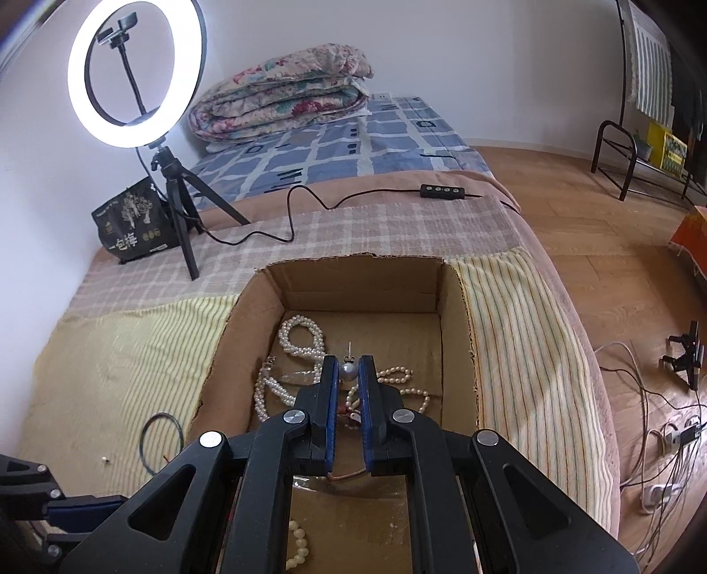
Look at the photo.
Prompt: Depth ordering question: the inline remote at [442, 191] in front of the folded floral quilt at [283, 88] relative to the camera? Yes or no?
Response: yes

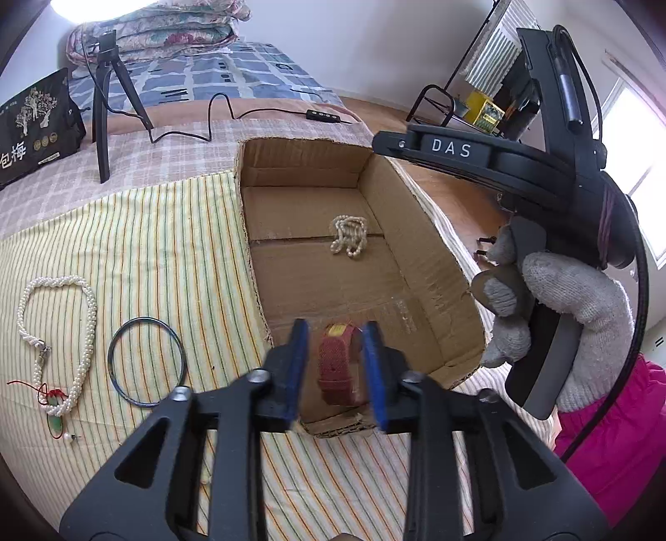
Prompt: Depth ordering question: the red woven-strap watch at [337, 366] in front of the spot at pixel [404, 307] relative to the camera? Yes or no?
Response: yes

